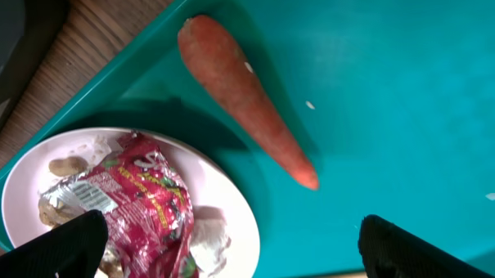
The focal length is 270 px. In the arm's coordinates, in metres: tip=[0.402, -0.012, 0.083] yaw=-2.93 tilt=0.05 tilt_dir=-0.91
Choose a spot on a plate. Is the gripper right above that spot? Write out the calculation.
Plate: at (218, 199)
Where the gripper would land: (235, 129)
Gap right in the image ≈ -0.011 m
Gap up in the image ≈ -0.047 m
Image right, in the arm's axes = (cos(yaw), sin(yaw)) = (cos(-2.93), sin(-2.93)) = (-0.978, -0.210)
Image up, in the arm's axes = (-sin(yaw), cos(yaw)) = (0.210, -0.978)
Move = gap right × image right + gap up × image up = -0.011 × (-0.978, -0.210) + (-0.047) × (0.210, -0.978) = (0.001, 0.048) m
New position = tip + move = (0.402, -0.012) + (0.001, 0.048) = (0.403, 0.036) m
Distance to move = √(0.001² + 0.048²) = 0.048 m
Lined up (within 0.02 m)? 0.048 ≥ 0.02, so no
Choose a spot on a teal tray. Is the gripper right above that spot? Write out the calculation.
Teal tray: at (375, 50)
Where the gripper would land: (235, 129)
Gap right in the image ≈ 0.080 m
Gap up in the image ≈ 0.052 m
Image right, in the arm's axes = (cos(yaw), sin(yaw)) = (cos(-2.93), sin(-2.93)) = (-0.978, -0.210)
Image up, in the arm's axes = (-sin(yaw), cos(yaw)) = (0.210, -0.978)
Move = gap right × image right + gap up × image up = 0.080 × (-0.978, -0.210) + 0.052 × (0.210, -0.978) = (-0.067, -0.068) m
New position = tip + move = (0.402, -0.012) + (-0.067, -0.068) = (0.335, -0.080) m
Distance to move = √((-0.067)² + (-0.068)²) = 0.095 m
Lined up (within 0.02 m)? 0.095 ≥ 0.02, so no
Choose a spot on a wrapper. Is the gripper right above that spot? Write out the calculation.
Wrapper: at (132, 187)
Where the gripper would land: (235, 129)
Gap right in the image ≈ -0.064 m
Gap up in the image ≈ -0.031 m
Image right, in the arm's axes = (cos(yaw), sin(yaw)) = (cos(-2.93), sin(-2.93)) = (-0.978, -0.210)
Image up, in the arm's axes = (-sin(yaw), cos(yaw)) = (0.210, -0.978)
Move = gap right × image right + gap up × image up = -0.064 × (-0.978, -0.210) + (-0.031) × (0.210, -0.978) = (0.056, 0.044) m
New position = tip + move = (0.402, -0.012) + (0.056, 0.044) = (0.458, 0.032) m
Distance to move = √(0.056² + 0.044²) = 0.071 m
Lined up (within 0.02 m)? 0.071 ≥ 0.02, so no
